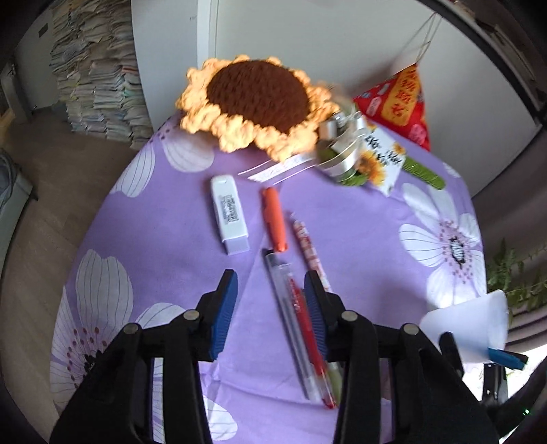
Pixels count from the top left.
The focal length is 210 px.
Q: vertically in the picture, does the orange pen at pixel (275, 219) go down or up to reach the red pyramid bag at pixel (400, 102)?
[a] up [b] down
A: a
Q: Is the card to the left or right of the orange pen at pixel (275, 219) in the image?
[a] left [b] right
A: b
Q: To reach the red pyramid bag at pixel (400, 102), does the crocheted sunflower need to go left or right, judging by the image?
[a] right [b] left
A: a
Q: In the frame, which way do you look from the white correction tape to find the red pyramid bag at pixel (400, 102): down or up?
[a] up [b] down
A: a
